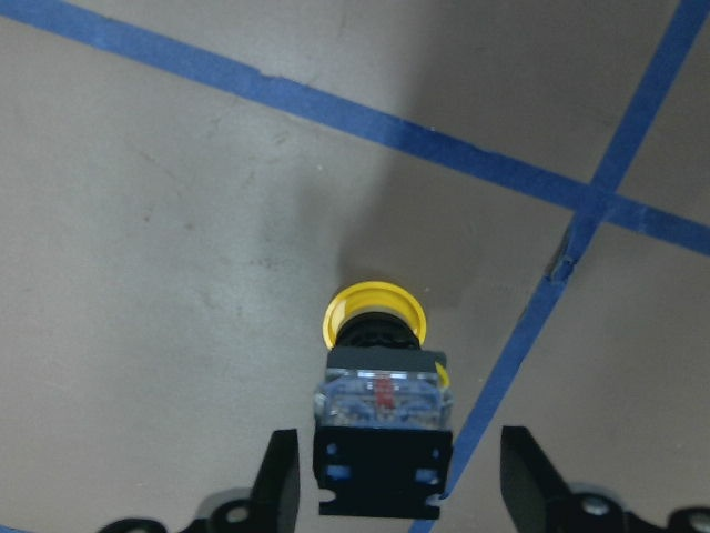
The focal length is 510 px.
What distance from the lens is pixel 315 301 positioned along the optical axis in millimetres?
194

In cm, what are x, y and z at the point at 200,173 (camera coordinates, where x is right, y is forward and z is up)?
(-5.3, 17.3, 3.2)

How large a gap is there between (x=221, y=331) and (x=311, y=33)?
0.367 ft

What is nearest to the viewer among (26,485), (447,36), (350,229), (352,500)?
(352,500)

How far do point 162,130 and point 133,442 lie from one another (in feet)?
0.45

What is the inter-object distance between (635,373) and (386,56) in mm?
158

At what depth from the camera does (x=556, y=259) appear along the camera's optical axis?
0.19 m

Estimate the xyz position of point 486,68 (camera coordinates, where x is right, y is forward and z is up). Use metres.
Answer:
(0.040, 0.160, 0.062)

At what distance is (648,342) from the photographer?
0.20 meters

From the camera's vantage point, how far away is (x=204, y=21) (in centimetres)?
15.4

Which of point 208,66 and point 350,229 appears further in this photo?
point 350,229

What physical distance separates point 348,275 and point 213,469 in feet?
0.37

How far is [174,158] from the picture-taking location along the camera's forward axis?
0.561ft

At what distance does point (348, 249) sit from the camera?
185mm

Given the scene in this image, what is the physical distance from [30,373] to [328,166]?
149 millimetres

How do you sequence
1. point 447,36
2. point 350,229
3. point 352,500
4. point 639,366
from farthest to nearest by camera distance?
point 639,366
point 350,229
point 447,36
point 352,500

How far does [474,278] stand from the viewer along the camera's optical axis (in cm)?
19.0

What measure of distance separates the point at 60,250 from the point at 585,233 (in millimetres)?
188

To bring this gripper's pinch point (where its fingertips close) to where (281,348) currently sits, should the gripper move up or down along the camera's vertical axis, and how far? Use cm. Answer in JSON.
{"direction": "up", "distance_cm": 2.6}

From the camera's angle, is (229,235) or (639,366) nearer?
(229,235)

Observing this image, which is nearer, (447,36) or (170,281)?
(447,36)

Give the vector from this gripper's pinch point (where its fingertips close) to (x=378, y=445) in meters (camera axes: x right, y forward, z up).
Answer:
(-0.007, -0.032, 0.013)

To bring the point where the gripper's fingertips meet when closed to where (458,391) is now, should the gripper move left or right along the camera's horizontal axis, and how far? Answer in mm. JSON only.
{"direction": "right", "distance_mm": 29}

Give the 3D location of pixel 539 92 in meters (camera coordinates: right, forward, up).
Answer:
(0.058, 0.163, 0.056)

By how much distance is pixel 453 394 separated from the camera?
21.3 cm

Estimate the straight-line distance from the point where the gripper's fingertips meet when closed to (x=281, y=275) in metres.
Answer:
0.07

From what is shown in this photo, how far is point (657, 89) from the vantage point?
0.16m
